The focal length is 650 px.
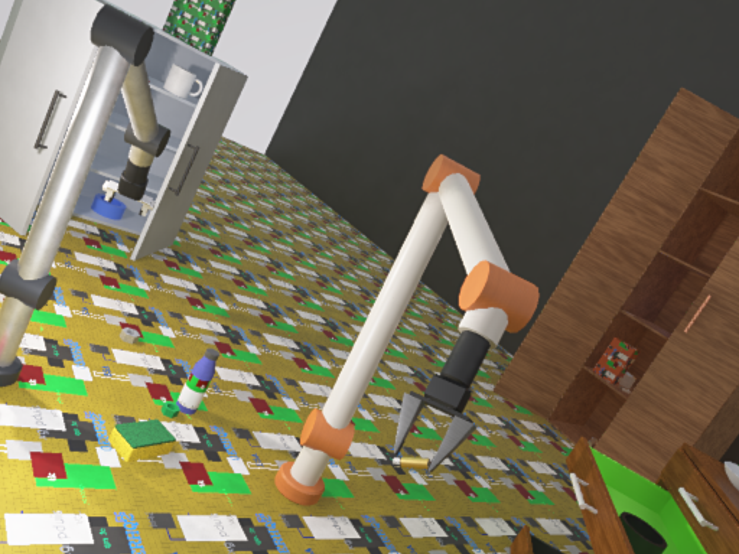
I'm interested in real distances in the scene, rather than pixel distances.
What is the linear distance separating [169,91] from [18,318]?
1249mm

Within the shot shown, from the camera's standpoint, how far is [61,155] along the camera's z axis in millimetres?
1074

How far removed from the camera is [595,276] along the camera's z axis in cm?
258.5

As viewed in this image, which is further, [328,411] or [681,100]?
[681,100]

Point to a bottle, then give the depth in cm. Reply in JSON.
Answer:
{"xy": [198, 383], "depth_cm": 138.2}

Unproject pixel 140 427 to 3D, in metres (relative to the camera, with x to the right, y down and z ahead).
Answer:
(-0.432, 0.285, 1.208)

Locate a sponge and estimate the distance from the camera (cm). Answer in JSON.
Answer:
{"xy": [142, 440], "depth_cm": 117.4}

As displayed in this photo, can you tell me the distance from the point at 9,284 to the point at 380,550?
862mm

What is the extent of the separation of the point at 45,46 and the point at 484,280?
4.944 ft

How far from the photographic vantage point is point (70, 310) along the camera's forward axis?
156.3cm

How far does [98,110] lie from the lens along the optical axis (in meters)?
1.054

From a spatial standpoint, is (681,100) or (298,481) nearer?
(298,481)

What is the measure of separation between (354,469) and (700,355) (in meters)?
1.399

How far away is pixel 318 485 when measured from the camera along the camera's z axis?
4.371ft

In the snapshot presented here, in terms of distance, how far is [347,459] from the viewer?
156.8cm

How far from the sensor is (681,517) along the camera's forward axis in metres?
1.369

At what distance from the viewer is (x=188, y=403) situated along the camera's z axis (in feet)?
4.569

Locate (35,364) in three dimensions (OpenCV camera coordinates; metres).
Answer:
(-0.675, 0.177, 1.293)
